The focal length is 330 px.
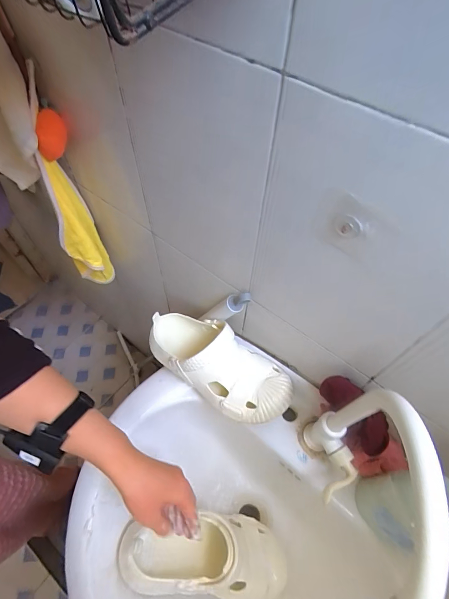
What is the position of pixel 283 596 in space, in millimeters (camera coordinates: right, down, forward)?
(88, 442, 495)

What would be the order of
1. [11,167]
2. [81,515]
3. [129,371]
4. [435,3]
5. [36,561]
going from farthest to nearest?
[129,371] → [36,561] → [11,167] → [81,515] → [435,3]

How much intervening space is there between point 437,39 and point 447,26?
0.46 inches

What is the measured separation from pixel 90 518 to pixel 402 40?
63.2 cm

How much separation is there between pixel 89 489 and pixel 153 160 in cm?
48.1

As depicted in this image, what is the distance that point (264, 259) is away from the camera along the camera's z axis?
1.378 ft

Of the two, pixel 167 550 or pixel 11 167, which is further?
pixel 11 167

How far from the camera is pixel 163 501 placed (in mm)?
400

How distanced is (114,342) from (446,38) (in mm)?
1269

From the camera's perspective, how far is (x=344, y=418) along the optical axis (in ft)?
1.351

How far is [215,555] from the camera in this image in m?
0.510

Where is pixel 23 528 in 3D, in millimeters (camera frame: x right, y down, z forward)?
(-403, 458, 665)

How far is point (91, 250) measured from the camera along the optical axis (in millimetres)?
638

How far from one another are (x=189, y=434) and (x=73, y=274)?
3.164ft

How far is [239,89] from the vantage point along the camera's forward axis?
0.281 metres

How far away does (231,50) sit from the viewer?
26.2cm

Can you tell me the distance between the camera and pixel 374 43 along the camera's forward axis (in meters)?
0.246

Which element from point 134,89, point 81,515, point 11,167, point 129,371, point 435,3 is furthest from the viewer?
point 129,371

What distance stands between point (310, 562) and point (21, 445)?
1.516 feet

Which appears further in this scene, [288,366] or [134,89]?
[288,366]

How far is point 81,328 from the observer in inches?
53.30

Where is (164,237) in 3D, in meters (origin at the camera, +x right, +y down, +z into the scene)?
(-0.098, -0.101, 0.541)

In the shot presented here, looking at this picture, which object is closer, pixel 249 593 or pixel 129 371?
pixel 249 593
